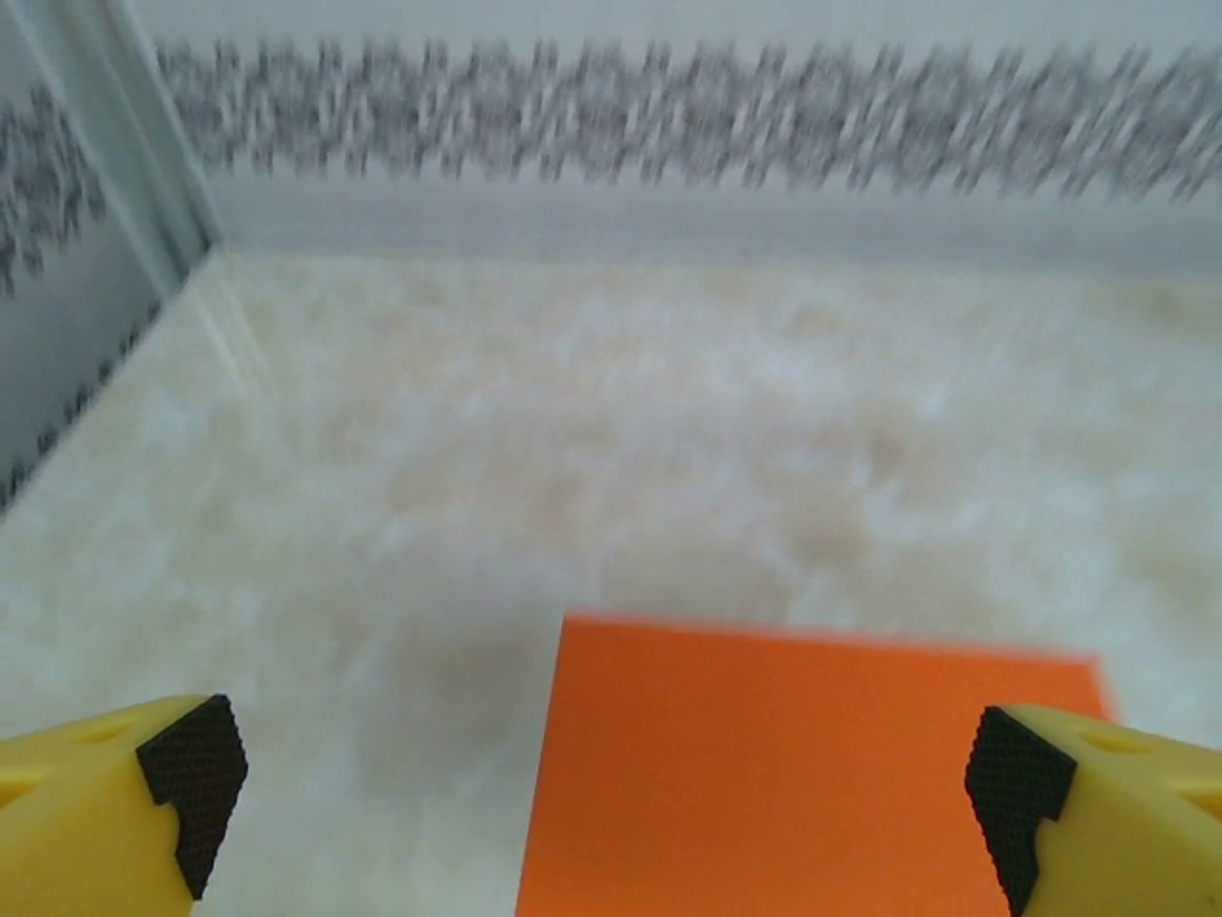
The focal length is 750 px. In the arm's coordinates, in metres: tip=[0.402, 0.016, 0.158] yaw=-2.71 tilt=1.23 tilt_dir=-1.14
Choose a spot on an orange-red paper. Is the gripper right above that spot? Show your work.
Orange-red paper: pixel (732, 772)
Spot straight below the gripper: below the picture
Gap right in the picture ≈ 0.042 m
Gap up in the picture ≈ 0.057 m
Picture right, in the arm's axes = (cos(yaw), sin(yaw)) = (cos(-2.71), sin(-2.71)) = (-0.908, -0.418)
Picture up, in the arm's axes = (-sin(yaw), cos(yaw)) = (0.418, -0.908)
Move = gap right × picture right + gap up × picture up = 0.042 × (-0.908, -0.418) + 0.057 × (0.418, -0.908) = (-0.014, -0.069) m
Goal = tip + move = (0.402, 0.016) + (-0.014, -0.069) = (0.388, -0.053) m
Distance to move = √((-0.014)² + (-0.069)²) = 0.070 m
Lined up (within 0.02 m)? 0.070 ≥ 0.02, so no
